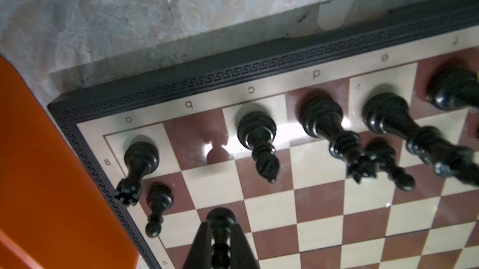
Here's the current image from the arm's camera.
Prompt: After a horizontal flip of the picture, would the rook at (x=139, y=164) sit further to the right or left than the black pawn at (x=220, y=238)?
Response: right

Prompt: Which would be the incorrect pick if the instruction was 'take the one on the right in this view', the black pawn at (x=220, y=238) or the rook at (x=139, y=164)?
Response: the rook

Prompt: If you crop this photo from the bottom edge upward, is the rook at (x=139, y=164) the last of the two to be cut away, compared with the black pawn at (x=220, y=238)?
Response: yes

